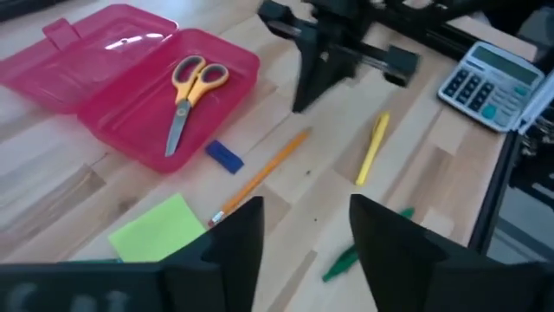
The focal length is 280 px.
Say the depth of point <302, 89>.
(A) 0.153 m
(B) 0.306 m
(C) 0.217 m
B
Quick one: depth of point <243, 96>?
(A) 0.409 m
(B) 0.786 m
A
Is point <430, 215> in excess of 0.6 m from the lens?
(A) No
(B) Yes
A
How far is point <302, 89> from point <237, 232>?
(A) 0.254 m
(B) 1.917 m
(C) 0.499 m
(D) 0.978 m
A
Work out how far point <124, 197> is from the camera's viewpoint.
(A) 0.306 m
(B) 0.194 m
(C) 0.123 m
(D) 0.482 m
A
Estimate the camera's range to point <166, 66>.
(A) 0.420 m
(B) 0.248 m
A
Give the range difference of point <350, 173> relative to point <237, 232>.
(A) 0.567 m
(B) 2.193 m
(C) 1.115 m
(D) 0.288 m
D
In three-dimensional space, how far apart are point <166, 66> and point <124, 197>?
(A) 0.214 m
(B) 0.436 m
A
